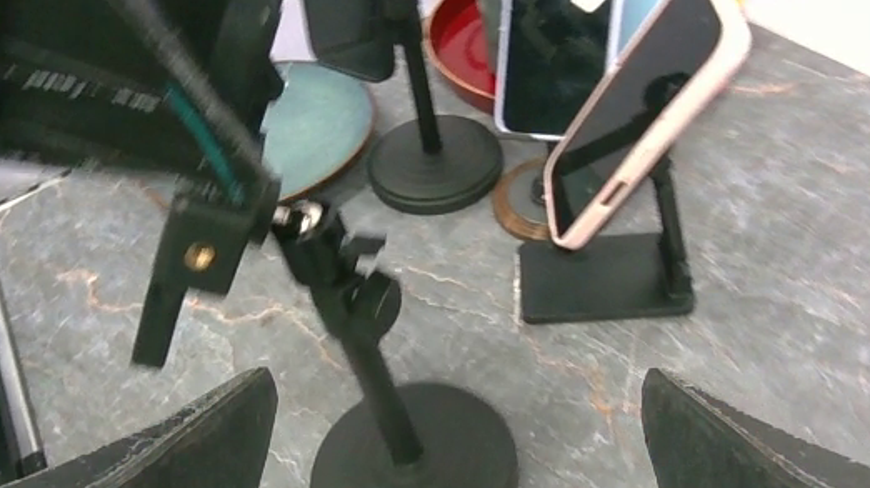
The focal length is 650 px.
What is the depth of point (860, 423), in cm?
36.7
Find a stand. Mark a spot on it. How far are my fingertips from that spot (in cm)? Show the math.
Where the fingertips would meet: pixel (457, 385), depth: about 14.9 cm
Stand: pixel (625, 277), depth: about 44.1 cm
Forward = object depth - fingertip depth = 44.1 - 14.9 = 29.2 cm
Right of the fingertips: about 11.0 cm
Down from the fingertips: about -3.2 cm
Total distance = sqrt(forward^2 + right^2 + down^2) = sqrt(29.2^2 + 11.0^2 + (-3.2)^2) = 31.4 cm
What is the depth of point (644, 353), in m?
0.411
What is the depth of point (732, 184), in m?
0.499
